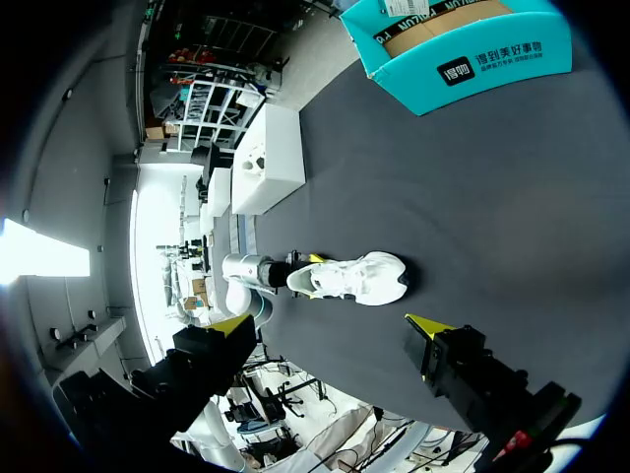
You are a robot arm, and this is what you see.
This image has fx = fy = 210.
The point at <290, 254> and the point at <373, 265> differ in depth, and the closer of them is the point at <373, 265>.
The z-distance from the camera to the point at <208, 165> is 3.085 meters.
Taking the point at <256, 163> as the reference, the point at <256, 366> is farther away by 1.089 meters.
